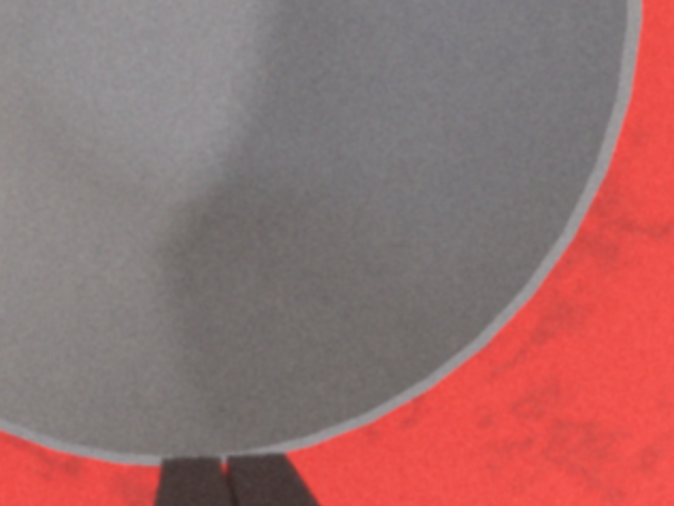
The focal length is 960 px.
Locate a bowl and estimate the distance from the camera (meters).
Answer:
(190,92), 0.242 meters

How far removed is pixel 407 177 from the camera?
0.254 metres

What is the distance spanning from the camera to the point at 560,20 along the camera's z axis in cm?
22.9

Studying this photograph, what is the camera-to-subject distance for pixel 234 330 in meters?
0.254

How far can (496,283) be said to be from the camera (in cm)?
24.1

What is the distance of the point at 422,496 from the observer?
0.313 m
